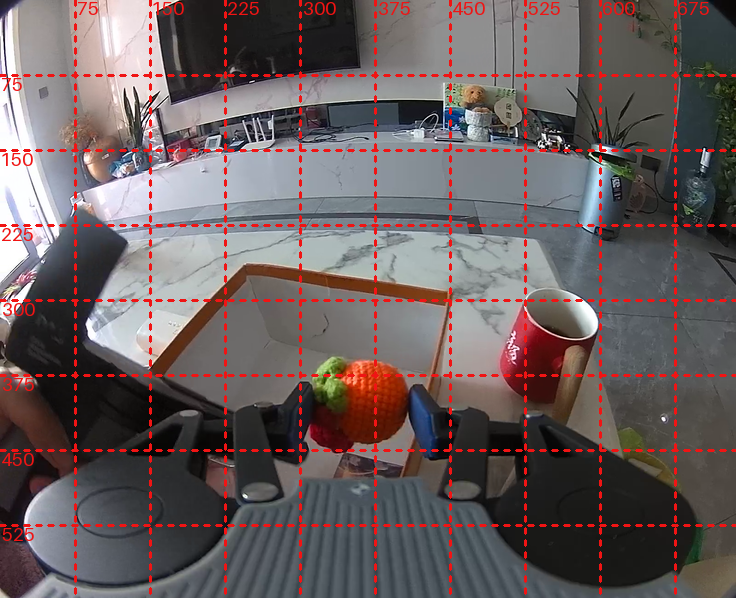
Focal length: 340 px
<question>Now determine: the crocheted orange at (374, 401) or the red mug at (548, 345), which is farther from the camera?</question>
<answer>the red mug</answer>
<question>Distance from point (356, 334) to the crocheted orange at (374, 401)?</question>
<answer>about 224mm</answer>
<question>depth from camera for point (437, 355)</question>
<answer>about 235mm</answer>
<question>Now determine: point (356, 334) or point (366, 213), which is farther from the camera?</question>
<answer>point (366, 213)</answer>
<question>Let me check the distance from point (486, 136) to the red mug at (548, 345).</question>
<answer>about 1582mm</answer>
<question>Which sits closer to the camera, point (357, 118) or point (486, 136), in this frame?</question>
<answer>point (486, 136)</answer>
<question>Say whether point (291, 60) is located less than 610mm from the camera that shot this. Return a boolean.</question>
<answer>false</answer>
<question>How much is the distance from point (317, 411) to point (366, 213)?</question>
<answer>about 1535mm</answer>
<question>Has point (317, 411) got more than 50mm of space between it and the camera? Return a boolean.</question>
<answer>true</answer>
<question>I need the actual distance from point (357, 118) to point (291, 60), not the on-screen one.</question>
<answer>about 504mm</answer>
